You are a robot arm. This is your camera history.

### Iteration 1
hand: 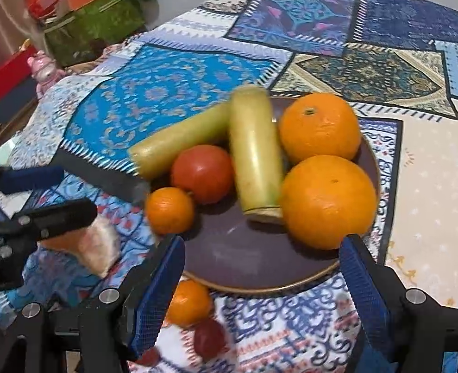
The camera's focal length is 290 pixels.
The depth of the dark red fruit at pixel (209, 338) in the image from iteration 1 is 0.163 meters.

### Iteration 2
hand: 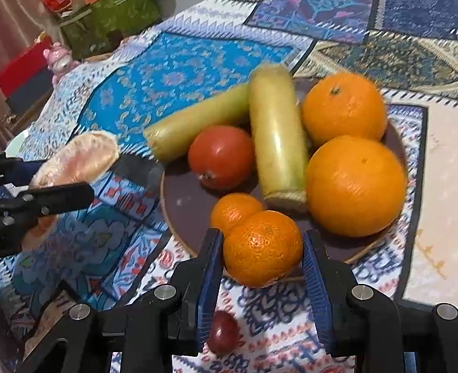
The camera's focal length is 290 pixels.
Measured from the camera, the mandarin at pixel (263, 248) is 0.107 meters away.

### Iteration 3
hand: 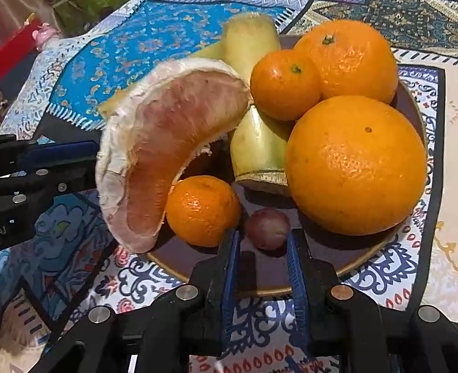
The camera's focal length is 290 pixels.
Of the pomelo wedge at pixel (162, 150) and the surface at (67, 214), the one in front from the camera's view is the pomelo wedge at pixel (162, 150).
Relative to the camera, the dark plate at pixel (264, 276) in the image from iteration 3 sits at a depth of 0.127 meters.
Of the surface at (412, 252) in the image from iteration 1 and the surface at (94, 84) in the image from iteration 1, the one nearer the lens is the surface at (412, 252) in the image from iteration 1.
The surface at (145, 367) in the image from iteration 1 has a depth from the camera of 0.168 meters.
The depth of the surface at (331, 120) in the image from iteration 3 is 0.107 meters.
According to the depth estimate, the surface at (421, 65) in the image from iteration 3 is 0.184 meters from the camera.
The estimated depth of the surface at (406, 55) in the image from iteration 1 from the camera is 0.349 meters.
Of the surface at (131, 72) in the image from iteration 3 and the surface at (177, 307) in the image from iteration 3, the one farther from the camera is the surface at (131, 72) in the image from iteration 3.
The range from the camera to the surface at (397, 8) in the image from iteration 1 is 0.396 meters.
